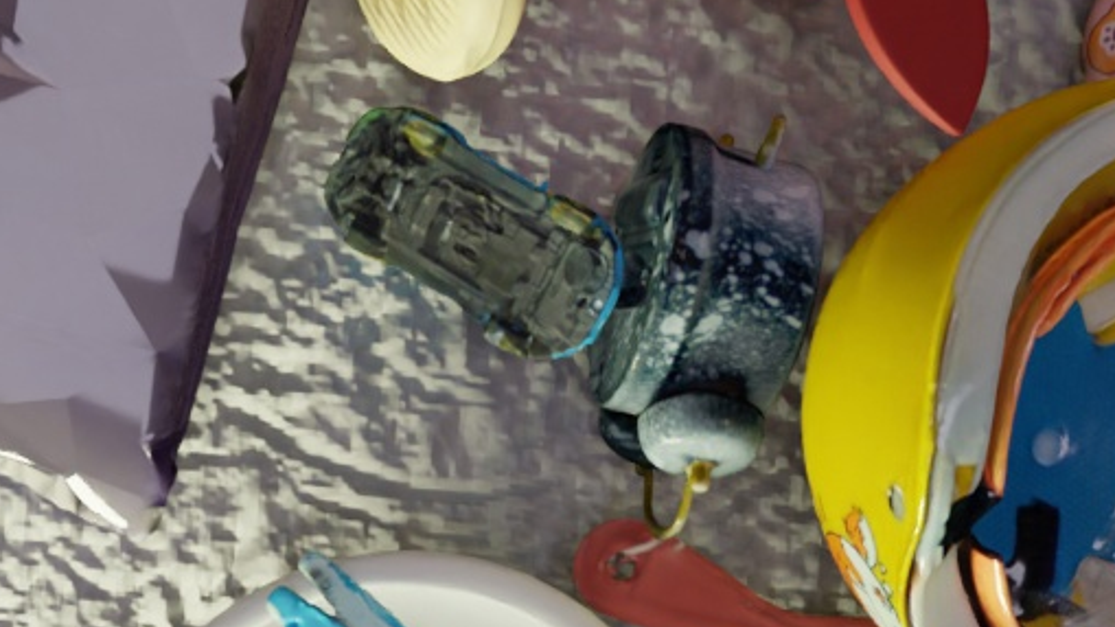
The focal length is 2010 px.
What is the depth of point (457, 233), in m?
0.593
